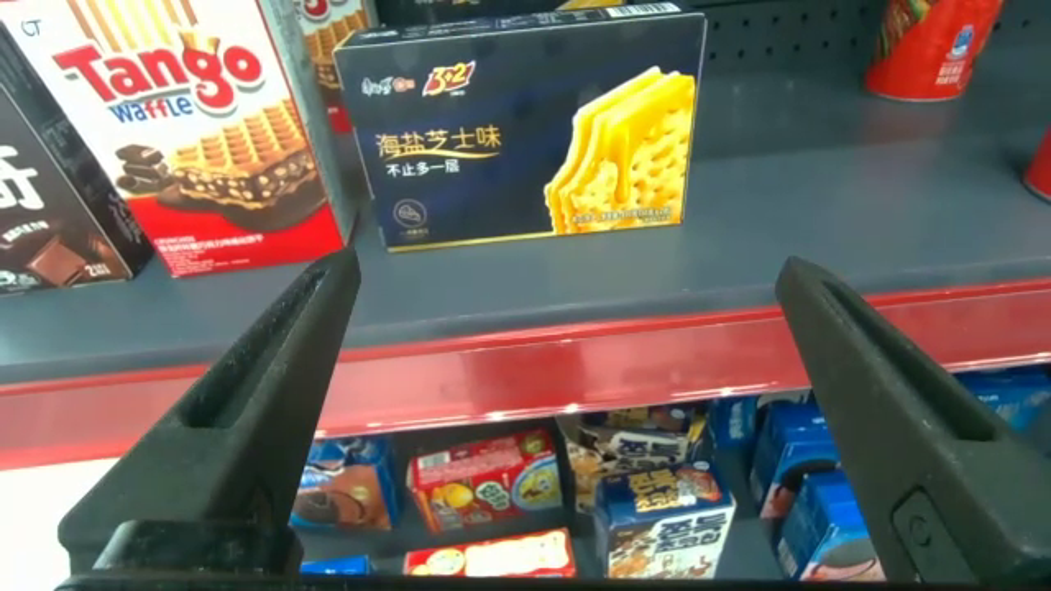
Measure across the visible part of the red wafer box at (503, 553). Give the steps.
True span ≈ 15.3 cm
Opposite edges: (409, 553), (570, 553)
Span in pixels = 570 - 409 = 161 px
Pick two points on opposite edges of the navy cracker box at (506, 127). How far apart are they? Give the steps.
True span ≈ 15.9 cm
Opposite edges: (358, 141), (693, 111)
Span in pixels = √((693 - 358)² + (141 - 111)²) = 336 px
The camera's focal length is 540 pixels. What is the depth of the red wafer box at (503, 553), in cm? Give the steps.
Distance from the camera = focal length × true span / span in pixels = 540 × 15.3 / 161 = 51.3 cm
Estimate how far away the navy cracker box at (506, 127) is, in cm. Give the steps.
Distance from the camera = focal length × true span / span in pixels = 540 × 15.9 / 336 = 25.6 cm
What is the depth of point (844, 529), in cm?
45.3
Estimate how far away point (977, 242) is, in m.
0.259
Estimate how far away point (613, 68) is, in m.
0.237
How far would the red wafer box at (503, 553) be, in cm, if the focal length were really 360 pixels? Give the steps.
Distance from the camera = focal length × true span / span in pixels = 360 × 15.3 / 161 = 34.2 cm
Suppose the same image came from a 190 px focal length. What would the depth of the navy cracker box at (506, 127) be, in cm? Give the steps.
Distance from the camera = focal length × true span / span in pixels = 190 × 15.9 / 336 = 9.0 cm
